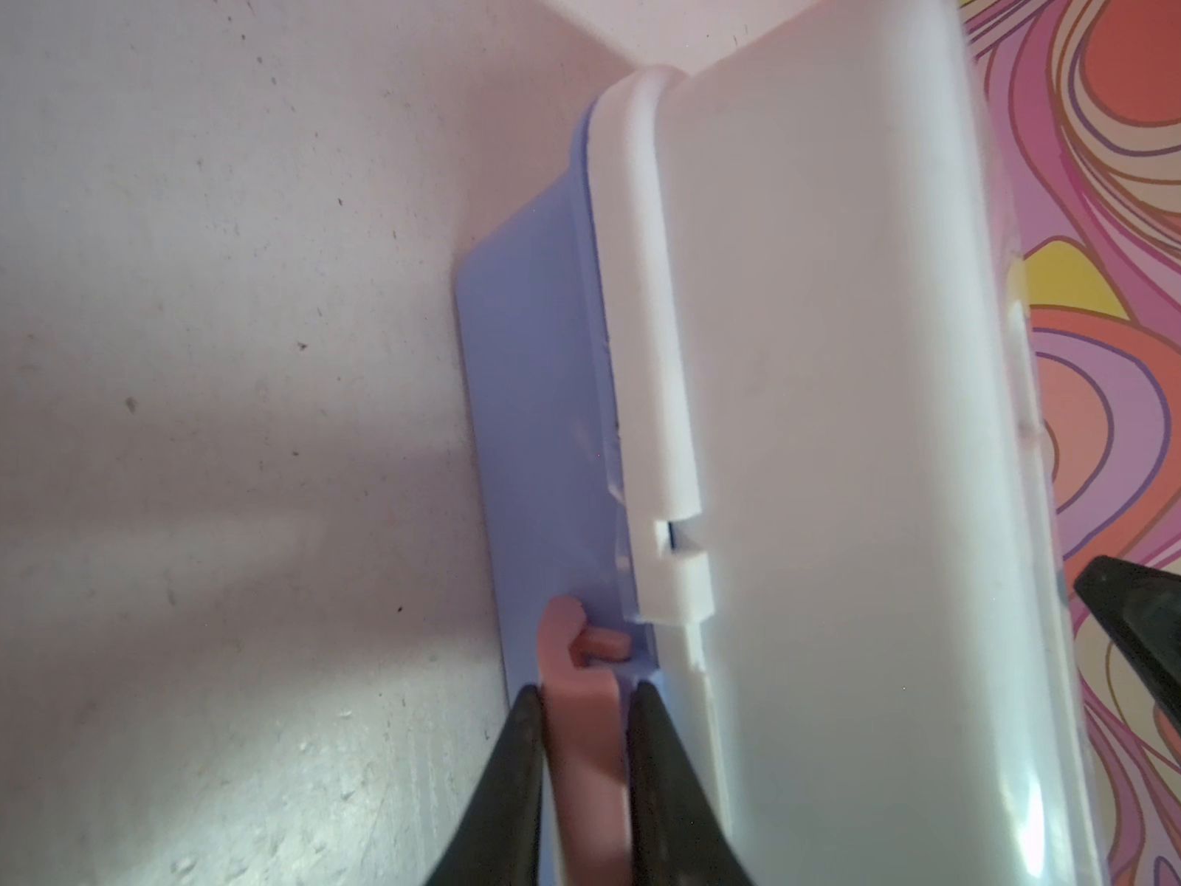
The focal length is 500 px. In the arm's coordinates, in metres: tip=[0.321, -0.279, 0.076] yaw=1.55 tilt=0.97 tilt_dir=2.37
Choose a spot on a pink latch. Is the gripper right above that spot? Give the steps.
Pink latch: at (577, 774)
Where the gripper would land: (579, 721)
Offset right in the image ≈ -0.007 m
Offset up in the image ≈ -0.005 m
Image right, in the arm's axes = (cos(yaw), sin(yaw)) = (cos(1.55), sin(1.55)) = (0.021, 1.000)
Image up, in the arm's axes = (-sin(yaw), cos(yaw)) = (-1.000, 0.021)
Move = offset right * image right + offset up * image up = -0.007 * (0.021, 1.000) + (-0.005) * (-1.000, 0.021) = (0.005, -0.007) m
Goal = tip + move = (0.321, -0.279) + (0.005, -0.007) = (0.326, -0.286) m
Length of the move = sqrt(0.005^2 + (-0.007)^2) = 0.009 m
Lined up (within 0.02 m)? 0.009 < 0.02, so yes
